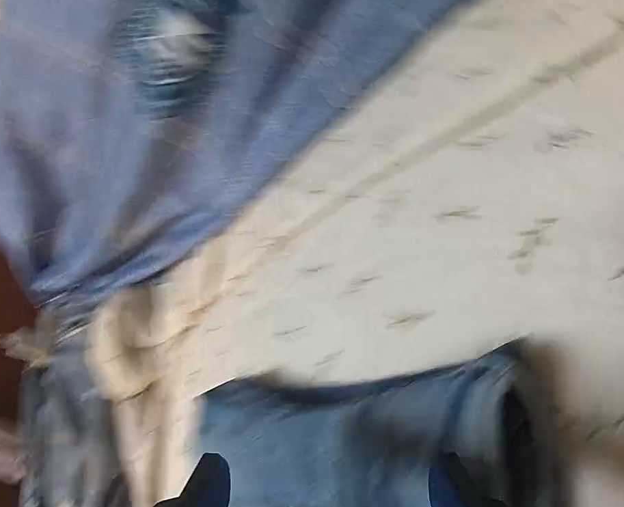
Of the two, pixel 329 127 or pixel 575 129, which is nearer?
pixel 575 129

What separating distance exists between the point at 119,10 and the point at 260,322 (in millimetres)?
341

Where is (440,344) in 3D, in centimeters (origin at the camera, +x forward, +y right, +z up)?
(18.0, 5.8, -4.0)

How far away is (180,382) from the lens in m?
0.436

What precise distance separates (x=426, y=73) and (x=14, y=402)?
95.3cm

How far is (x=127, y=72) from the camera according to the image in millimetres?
376

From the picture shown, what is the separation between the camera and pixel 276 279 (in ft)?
1.088

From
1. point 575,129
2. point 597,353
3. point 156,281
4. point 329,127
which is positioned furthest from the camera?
point 156,281

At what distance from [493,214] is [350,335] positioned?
0.344 feet

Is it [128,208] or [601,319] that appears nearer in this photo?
[601,319]

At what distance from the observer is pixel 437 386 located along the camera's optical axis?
0.436 ft

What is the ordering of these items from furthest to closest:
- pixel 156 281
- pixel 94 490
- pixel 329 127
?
pixel 156 281 → pixel 94 490 → pixel 329 127

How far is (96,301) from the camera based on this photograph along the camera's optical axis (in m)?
0.593

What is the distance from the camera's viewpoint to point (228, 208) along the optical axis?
425mm

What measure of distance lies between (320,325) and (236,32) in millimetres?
261

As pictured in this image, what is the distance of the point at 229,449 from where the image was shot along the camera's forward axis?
0.201 m

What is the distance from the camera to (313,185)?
1.066ft

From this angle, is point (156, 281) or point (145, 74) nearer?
point (145, 74)

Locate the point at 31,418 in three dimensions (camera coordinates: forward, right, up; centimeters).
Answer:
(55.6, -48.5, -25.1)

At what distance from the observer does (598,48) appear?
0.500ft

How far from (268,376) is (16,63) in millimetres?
493

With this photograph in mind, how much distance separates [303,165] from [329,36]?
11.1cm

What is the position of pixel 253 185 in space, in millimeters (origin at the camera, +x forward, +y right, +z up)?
(396, -55, 66)
